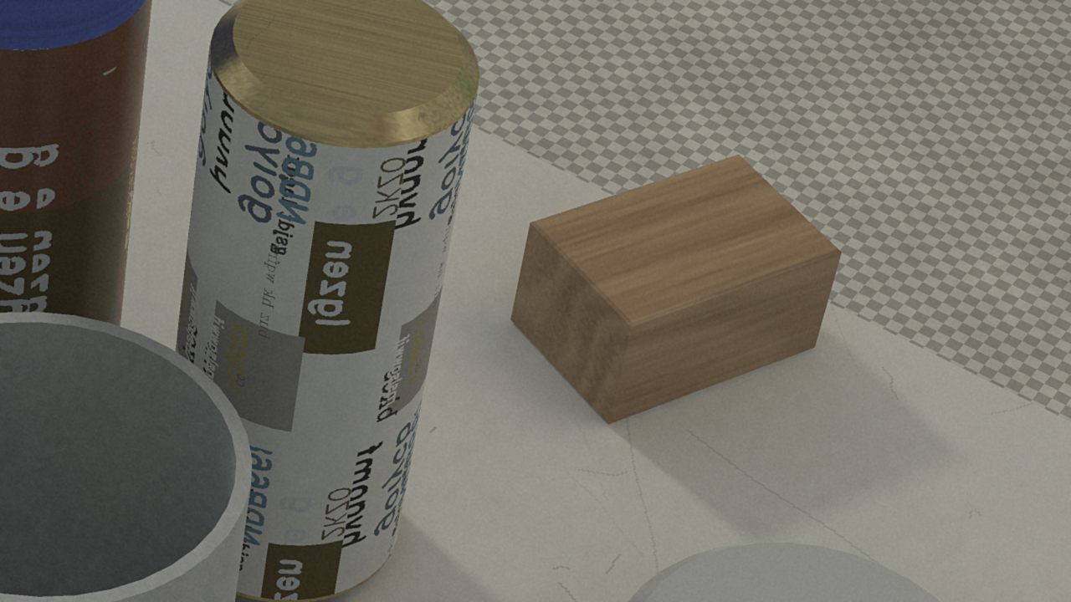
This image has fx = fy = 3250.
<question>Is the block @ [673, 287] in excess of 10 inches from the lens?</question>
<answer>Yes</answer>
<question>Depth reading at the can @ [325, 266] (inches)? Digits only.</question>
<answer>25.0</answer>
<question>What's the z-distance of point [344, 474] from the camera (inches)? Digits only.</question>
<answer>26.6</answer>
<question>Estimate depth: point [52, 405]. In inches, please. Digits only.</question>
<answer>25.6</answer>
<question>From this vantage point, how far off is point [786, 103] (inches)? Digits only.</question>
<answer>80.6</answer>
